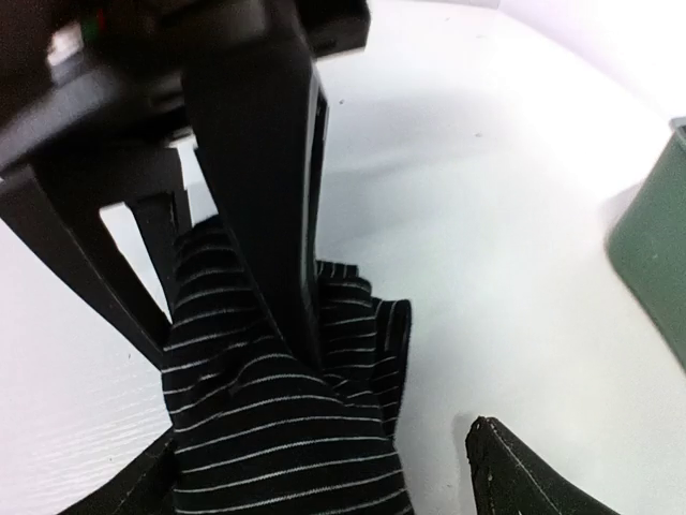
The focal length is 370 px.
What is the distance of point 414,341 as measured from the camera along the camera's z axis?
135 mm

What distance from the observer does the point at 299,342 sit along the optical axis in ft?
0.274

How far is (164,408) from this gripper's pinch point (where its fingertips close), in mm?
61

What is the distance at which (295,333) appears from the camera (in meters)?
0.082

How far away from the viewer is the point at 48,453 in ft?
0.304

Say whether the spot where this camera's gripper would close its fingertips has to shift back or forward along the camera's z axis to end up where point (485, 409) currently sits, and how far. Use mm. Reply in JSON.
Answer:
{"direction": "forward", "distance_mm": 26}

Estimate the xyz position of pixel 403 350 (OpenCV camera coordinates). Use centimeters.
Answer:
(2.3, 3.1, 12.2)

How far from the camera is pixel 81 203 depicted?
0.069 meters

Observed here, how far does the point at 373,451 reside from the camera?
0.077m

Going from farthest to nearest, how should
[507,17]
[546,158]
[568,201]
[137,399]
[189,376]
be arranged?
1. [507,17]
2. [546,158]
3. [568,201]
4. [137,399]
5. [189,376]

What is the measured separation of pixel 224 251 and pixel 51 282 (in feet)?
0.364

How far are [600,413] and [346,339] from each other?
0.116 metres

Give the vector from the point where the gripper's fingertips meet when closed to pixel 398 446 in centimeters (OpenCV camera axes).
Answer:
(2.1, 1.0, 1.7)

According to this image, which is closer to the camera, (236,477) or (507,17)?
(236,477)

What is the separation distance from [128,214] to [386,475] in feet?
0.527

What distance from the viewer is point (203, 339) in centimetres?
8.3

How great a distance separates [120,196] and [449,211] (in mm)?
147

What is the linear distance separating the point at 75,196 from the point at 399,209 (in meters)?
0.140

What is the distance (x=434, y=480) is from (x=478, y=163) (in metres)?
0.173

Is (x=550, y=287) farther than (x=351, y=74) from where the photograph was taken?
No

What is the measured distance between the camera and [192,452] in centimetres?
7.2

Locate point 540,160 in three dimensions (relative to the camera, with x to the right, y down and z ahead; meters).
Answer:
(0.139, -0.066, 0.218)

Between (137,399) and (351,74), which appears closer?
(137,399)

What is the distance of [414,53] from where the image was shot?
30.6 centimetres

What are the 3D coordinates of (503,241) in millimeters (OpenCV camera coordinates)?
(83, -8, 169)

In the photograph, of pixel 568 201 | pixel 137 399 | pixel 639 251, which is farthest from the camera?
pixel 568 201

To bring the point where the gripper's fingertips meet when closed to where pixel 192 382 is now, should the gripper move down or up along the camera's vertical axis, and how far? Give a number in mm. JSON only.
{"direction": "up", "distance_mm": 23}
